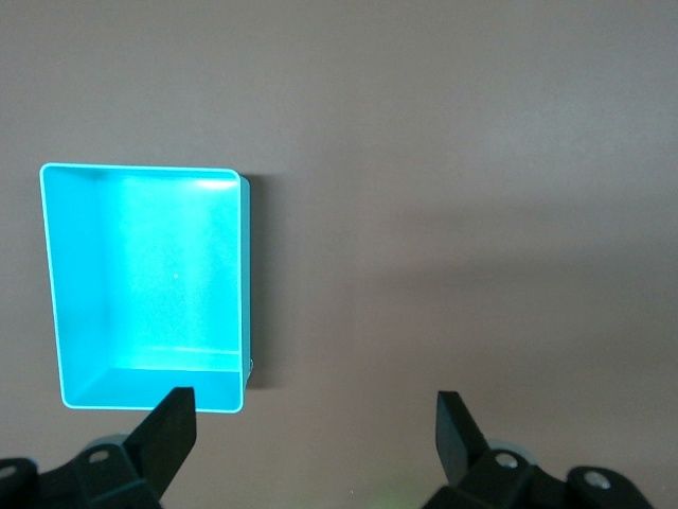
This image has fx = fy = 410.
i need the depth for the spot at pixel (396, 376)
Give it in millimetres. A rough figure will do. Measured from the camera, the spot at pixel (396, 376) is 655 millimetres away.
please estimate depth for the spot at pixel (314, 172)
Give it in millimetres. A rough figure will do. The distance from the camera to the spot at pixel (314, 172) is 592 millimetres.
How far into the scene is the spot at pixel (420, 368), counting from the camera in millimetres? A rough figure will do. The depth of the spot at pixel (420, 368) is 653 millimetres.
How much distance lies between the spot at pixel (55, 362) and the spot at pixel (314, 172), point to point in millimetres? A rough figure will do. A string stretched from the spot at pixel (55, 362) to the spot at pixel (314, 172) would measure 500 millimetres.
